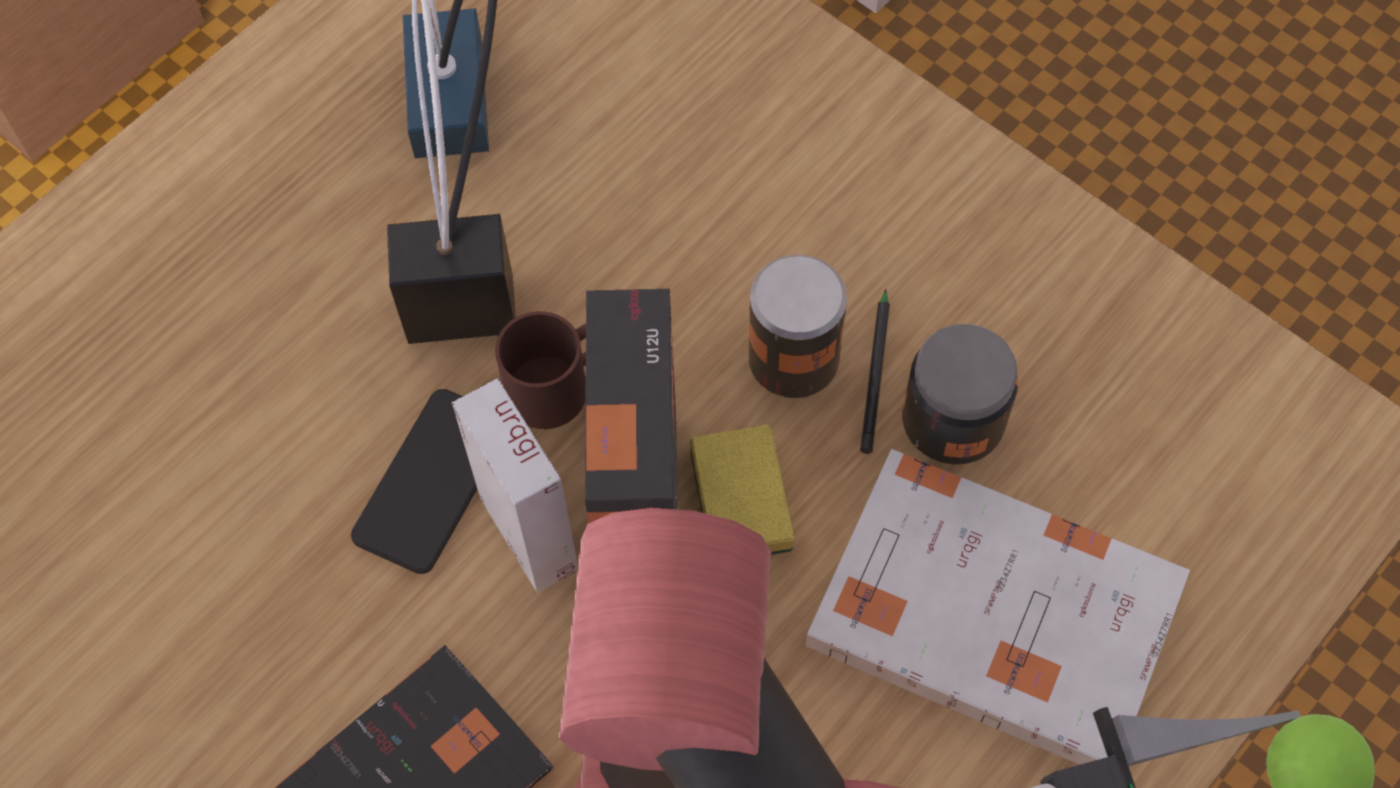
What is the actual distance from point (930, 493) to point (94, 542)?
652 millimetres

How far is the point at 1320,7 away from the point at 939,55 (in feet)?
1.895

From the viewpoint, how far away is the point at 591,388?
4.219 feet

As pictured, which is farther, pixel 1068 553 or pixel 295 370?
pixel 295 370

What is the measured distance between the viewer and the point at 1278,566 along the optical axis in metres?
1.440

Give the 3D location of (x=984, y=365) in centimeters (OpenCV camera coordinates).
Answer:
(21.5, -2.2, 141.3)

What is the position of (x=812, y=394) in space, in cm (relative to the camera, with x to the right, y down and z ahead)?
(9.0, 0.0, 150.2)

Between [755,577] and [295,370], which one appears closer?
[755,577]

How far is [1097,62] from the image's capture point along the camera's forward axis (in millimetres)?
2745

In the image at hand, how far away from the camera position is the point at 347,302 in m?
1.550

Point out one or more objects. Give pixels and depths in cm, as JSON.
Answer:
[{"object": "phone", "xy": [420, 491], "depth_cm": 146.6}, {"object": "book", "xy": [997, 608], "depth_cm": 139.7}]

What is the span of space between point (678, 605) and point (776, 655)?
1.589 ft

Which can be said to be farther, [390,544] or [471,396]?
[390,544]

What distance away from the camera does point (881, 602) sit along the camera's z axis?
140.0cm

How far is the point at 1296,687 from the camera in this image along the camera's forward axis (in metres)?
2.326

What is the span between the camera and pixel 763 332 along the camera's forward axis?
4.677 ft

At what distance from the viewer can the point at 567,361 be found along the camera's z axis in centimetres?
151.7

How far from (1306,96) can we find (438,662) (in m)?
1.812
